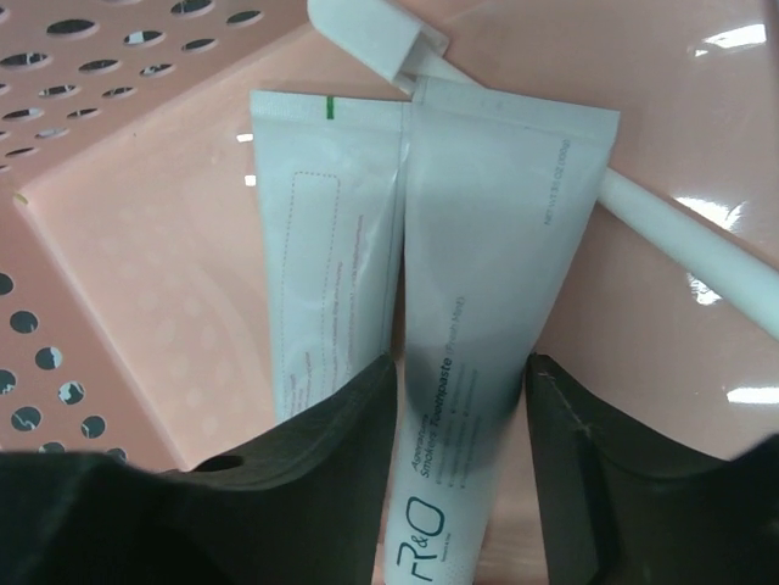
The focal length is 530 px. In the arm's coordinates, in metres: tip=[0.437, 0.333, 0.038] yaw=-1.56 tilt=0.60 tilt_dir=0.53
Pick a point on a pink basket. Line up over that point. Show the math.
Pink basket: pixel (24, 183)
Spot straight below the gripper: (440, 360)
Offset right in the picture: about -0.151 m
Offset up in the picture: about 0.043 m
Picture right, in the arm's axes = (cos(yaw), sin(yaw)) = (cos(-1.56), sin(-1.56)) = (0.011, -1.000)
Picture up, in the arm's axes = (-sin(yaw), cos(yaw)) = (1.000, 0.011)
Move = offset right * picture right + offset up * picture up = -0.151 * (0.011, -1.000) + 0.043 * (1.000, 0.011) = (0.041, 0.151) m
Goal = tip + move = (0.437, 0.333) + (0.041, 0.151) = (0.478, 0.484) m
Length of the move = sqrt(0.041^2 + 0.151^2) = 0.156 m
Lined up before moving (within 0.02 m)? 0.156 >= 0.02, so no
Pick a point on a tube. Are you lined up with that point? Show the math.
Tube: pixel (486, 232)
Spot straight below the gripper: (440, 360)
Offset right in the picture: about 0.016 m
Offset up in the picture: about 0.041 m
Picture right, in the arm's axes = (cos(yaw), sin(yaw)) = (cos(-1.56), sin(-1.56)) = (0.011, -1.000)
Picture up, in the arm's axes = (-sin(yaw), cos(yaw)) = (1.000, 0.011)
Move = offset right * picture right + offset up * picture up = 0.016 * (0.011, -1.000) + 0.041 * (1.000, 0.011) = (0.041, -0.016) m
Goal = tip + move = (0.437, 0.333) + (0.041, -0.016) = (0.478, 0.317) m
Length of the move = sqrt(0.041^2 + (-0.016)^2) = 0.044 m
Lined up (within 0.02 m)? 0.044 >= 0.02, so no
